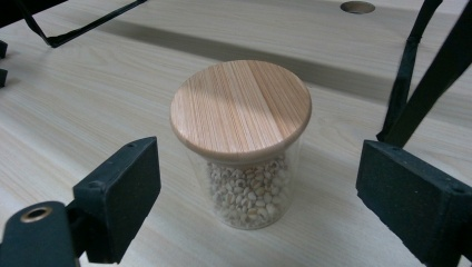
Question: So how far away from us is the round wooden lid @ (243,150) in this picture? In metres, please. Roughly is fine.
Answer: 0.10 metres

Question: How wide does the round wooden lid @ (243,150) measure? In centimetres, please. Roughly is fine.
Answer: 6 centimetres

